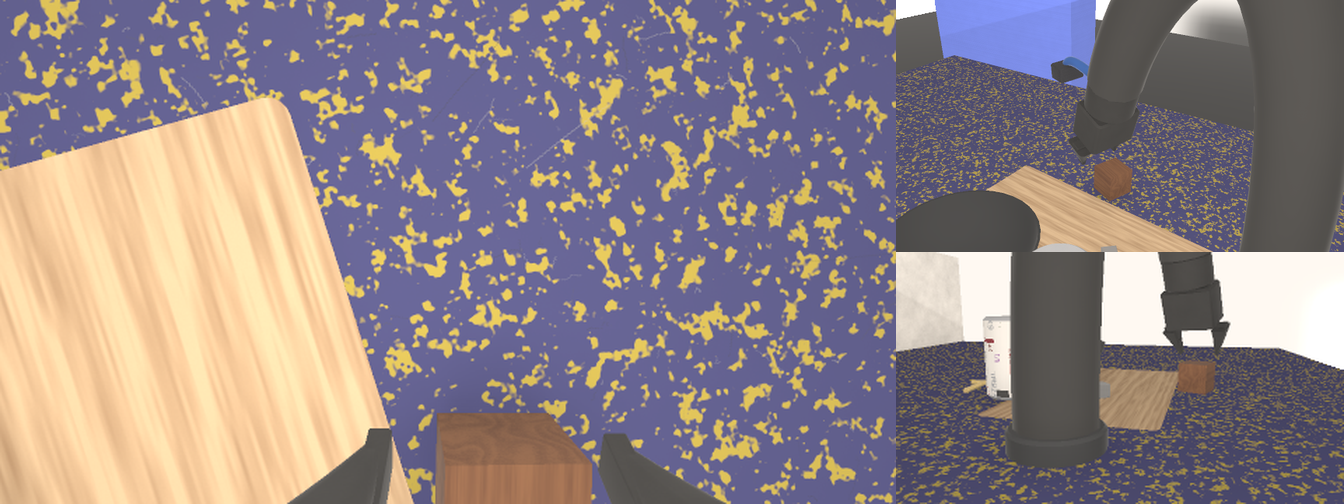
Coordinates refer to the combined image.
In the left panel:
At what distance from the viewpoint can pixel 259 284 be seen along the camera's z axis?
167 millimetres

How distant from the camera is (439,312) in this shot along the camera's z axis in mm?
172

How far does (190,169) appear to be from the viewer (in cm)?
16.5

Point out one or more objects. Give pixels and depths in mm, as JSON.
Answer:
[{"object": "cube", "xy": [508, 461], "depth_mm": 133}]

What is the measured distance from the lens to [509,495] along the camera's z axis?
0.130m

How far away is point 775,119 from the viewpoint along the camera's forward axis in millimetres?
184

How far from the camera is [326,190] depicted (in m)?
0.170

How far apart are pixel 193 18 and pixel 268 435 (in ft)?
0.509

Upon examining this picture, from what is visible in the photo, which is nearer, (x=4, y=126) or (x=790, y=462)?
(x=4, y=126)

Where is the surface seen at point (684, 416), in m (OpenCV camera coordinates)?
(0.093, 0.065, 0.180)

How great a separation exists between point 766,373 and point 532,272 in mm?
104

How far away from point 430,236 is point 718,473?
14.8 cm

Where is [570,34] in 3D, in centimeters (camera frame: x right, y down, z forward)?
(4.8, -8.5, 17.7)

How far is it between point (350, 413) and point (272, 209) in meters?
0.081

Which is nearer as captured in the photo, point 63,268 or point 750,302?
point 63,268

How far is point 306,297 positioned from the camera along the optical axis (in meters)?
0.168

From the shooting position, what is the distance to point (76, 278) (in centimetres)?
16.2
